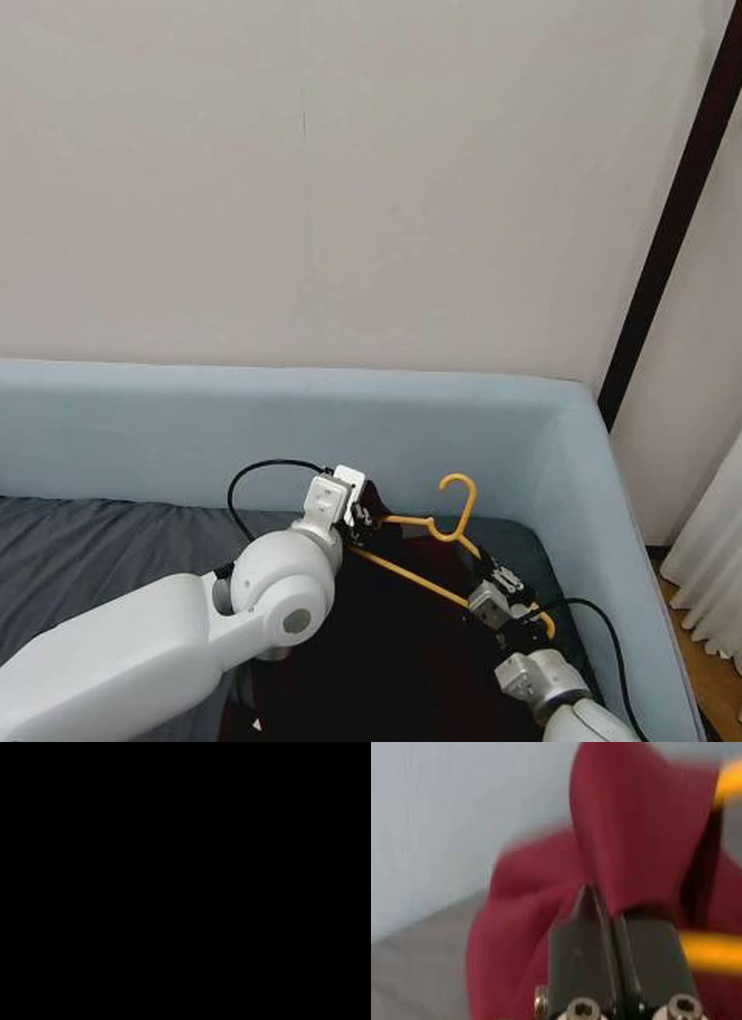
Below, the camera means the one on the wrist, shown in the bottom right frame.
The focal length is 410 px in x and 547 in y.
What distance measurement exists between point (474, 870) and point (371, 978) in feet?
0.614

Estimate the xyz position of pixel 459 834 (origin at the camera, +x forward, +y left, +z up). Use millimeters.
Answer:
(599, 140, 50)

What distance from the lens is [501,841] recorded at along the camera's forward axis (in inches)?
24.55

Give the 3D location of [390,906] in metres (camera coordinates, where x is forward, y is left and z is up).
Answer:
(0.630, 0.254, -0.030)

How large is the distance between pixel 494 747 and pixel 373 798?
0.536 feet

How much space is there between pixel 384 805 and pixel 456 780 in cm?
9.7

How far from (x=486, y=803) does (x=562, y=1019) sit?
1.677 feet

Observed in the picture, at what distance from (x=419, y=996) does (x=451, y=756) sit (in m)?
0.235

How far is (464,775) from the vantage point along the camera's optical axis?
21.85 inches

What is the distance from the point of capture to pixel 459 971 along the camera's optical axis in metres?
0.536

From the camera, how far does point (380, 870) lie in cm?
59.4

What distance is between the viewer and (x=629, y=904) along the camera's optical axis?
0.129 metres

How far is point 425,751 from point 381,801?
0.078 meters

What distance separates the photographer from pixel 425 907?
65.0cm

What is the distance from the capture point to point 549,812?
2.043ft

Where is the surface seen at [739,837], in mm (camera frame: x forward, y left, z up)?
(570, -254, 45)

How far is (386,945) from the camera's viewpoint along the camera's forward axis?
616 mm

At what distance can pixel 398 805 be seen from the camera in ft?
1.810
